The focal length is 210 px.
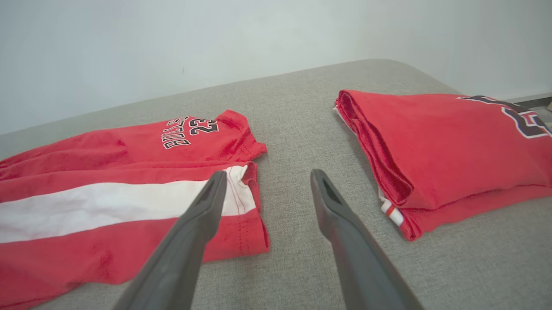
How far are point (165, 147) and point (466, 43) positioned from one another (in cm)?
82.8

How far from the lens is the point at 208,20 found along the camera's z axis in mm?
479

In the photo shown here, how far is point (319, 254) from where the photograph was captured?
15.9 cm

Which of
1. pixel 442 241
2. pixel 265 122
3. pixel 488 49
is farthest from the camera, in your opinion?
pixel 488 49

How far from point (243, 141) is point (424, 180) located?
16.4cm

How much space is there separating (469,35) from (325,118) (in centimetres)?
64.9

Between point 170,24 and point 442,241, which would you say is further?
point 170,24

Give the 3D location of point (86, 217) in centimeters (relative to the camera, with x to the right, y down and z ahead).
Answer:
(-15.9, 3.9, 17.0)

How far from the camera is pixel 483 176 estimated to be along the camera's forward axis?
0.520 ft

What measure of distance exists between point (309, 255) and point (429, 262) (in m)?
0.085

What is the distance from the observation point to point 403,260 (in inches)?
5.93

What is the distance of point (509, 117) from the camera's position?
188 millimetres

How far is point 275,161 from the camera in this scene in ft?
0.729

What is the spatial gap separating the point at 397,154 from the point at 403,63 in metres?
0.364

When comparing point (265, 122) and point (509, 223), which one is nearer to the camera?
point (509, 223)

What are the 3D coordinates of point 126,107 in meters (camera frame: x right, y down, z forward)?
(-0.280, -0.118, 0.386)

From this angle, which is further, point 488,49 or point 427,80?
point 488,49

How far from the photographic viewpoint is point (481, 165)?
163 millimetres

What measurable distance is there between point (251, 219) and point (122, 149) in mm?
170

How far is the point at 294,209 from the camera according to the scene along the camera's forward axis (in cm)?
18.4

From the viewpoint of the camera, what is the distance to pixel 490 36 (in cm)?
57.5

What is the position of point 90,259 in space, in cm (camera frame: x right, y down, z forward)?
(-14.5, 6.9, 15.8)

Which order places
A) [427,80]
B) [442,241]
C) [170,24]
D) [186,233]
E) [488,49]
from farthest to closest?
[488,49]
[170,24]
[427,80]
[442,241]
[186,233]
